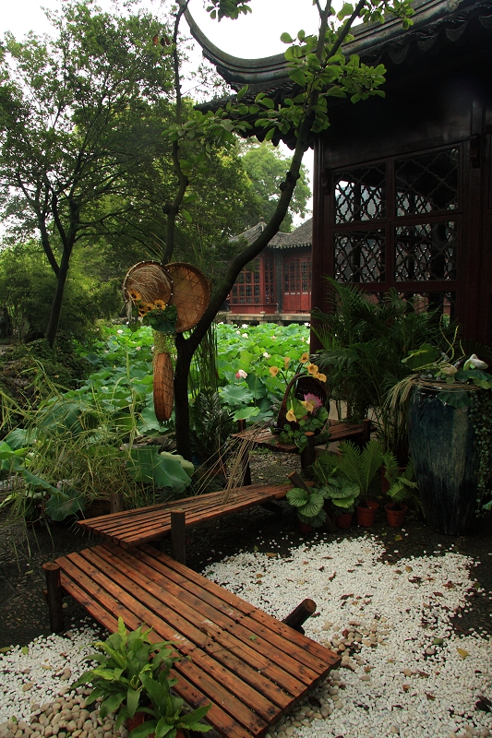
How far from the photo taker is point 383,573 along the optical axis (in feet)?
8.84

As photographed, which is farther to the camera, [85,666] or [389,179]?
[389,179]

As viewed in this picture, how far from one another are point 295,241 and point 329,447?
18519 millimetres

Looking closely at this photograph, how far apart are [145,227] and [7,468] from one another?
6.93 m

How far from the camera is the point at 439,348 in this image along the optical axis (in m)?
3.94

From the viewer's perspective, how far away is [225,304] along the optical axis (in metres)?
26.5

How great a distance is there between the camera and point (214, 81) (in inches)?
350

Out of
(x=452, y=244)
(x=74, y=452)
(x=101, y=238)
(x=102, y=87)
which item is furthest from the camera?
(x=101, y=238)

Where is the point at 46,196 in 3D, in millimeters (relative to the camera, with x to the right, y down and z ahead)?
(-3444, -2990, 9305)

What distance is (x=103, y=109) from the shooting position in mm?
9203

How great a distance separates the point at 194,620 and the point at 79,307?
912cm

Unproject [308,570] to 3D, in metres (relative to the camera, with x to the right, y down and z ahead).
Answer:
(0.32, 1.03, 2.75)

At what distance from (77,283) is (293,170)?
8.48 m

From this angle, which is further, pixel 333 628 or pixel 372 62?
pixel 372 62

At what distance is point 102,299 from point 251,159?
23.7 m

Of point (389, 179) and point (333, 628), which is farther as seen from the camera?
point (389, 179)

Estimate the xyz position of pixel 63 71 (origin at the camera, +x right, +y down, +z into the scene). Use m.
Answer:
(-3.07, -5.00, 9.05)

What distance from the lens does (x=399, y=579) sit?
262 cm

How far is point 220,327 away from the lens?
12820 mm

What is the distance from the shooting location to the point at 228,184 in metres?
9.75

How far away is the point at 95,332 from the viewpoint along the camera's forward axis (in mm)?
10844

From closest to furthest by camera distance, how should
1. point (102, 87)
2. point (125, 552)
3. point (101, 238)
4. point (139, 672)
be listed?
point (139, 672) < point (125, 552) < point (102, 87) < point (101, 238)

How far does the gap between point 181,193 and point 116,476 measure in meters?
1.88
